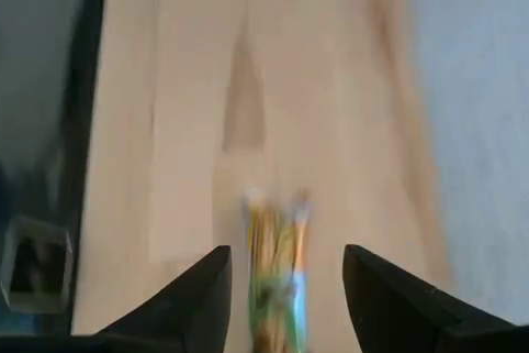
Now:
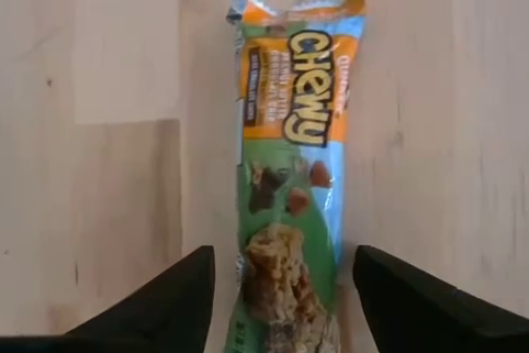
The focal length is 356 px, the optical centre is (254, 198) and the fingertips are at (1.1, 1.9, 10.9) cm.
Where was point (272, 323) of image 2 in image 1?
out of view
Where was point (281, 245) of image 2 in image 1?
[273, 327]
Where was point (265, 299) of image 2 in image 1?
out of view
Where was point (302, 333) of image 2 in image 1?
out of view
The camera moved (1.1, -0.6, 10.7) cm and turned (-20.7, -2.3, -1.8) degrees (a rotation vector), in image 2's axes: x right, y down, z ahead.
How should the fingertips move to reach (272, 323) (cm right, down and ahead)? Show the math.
Same point in image 1: out of view, so can't triangulate
Depth ≈ 9.7 cm
Right of the camera = (x - centre x) * depth / focal length = (272 - 254) * 9.7 / 356 = 0.5 cm
Down from the camera = (y - centre y) * depth / focal length = (323 - 198) * 9.7 / 356 = 3.4 cm
Offset = (right, down, depth) - fingertips = (0.5, 3.4, 9.7) - (1.1, 1.9, 10.9) = (-0.6, 1.5, -1.2) cm
Between the fingers? maybe
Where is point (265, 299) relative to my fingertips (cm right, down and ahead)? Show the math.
Same point in image 1: out of view, so can't triangulate
Depth ≈ 9.7 cm
Right of the camera = (x - centre x) * depth / focal length = (265 - 254) * 9.7 / 356 = 0.3 cm
Down from the camera = (y - centre y) * depth / focal length = (299 - 198) * 9.7 / 356 = 2.8 cm
Offset = (right, down, depth) - fingertips = (0.3, 2.8, 9.7) - (1.1, 1.9, 10.9) = (-0.8, 0.9, -1.2) cm
Between the fingers? yes
